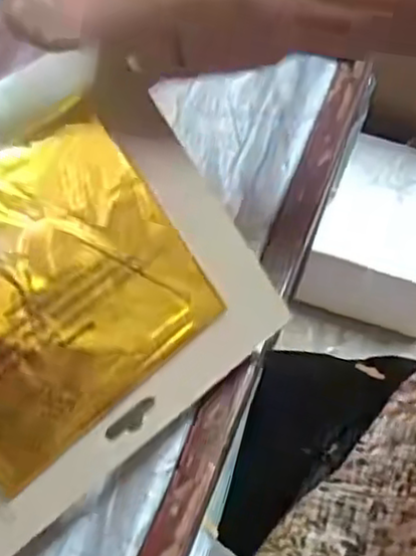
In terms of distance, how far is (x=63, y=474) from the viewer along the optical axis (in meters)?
0.305

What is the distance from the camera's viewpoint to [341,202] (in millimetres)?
1121

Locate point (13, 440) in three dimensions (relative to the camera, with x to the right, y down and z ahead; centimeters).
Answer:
(-8.2, 6.9, 29.1)

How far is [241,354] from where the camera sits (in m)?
0.347

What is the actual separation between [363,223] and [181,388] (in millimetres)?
823

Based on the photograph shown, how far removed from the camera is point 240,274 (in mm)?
348

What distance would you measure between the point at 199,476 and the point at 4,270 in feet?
0.469

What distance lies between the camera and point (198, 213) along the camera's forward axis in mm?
343

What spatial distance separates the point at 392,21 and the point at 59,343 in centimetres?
19.8

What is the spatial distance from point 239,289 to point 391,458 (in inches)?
4.35

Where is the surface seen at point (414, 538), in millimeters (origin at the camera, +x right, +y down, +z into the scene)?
(86, 109, 295)

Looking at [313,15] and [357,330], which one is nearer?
[313,15]

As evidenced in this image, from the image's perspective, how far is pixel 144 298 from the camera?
320 millimetres

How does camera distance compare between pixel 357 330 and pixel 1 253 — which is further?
pixel 357 330

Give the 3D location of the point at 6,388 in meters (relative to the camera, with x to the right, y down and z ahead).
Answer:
(-0.084, 0.046, 0.287)

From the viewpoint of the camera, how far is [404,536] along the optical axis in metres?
0.306

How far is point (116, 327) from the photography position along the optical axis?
312 mm

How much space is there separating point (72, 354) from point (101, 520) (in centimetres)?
10.0

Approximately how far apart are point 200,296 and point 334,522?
0.134 meters

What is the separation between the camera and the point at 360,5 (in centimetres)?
31.2
